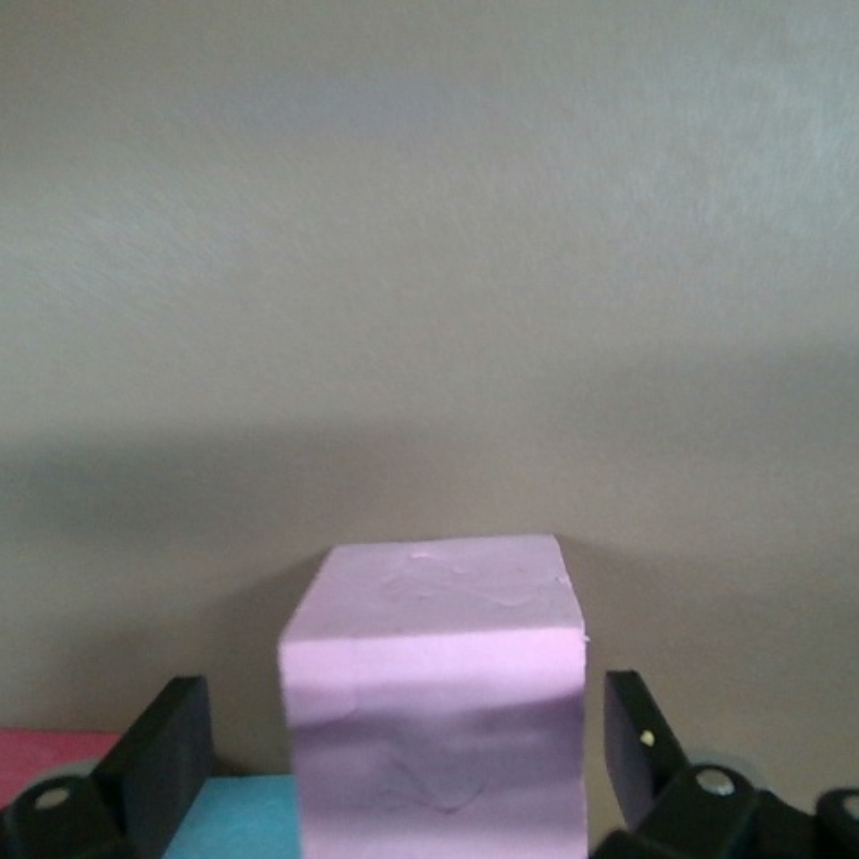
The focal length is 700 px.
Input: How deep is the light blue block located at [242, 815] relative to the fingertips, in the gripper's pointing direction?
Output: Around 2.5 centimeters forward.
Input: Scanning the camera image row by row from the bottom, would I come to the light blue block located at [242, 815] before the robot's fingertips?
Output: Yes.
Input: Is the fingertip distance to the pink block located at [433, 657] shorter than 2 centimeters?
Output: No
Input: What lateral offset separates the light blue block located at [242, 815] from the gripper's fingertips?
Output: Approximately 4.9 centimeters left.
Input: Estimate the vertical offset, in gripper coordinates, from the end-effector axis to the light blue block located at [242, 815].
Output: Move the gripper 5.2 centimeters down.
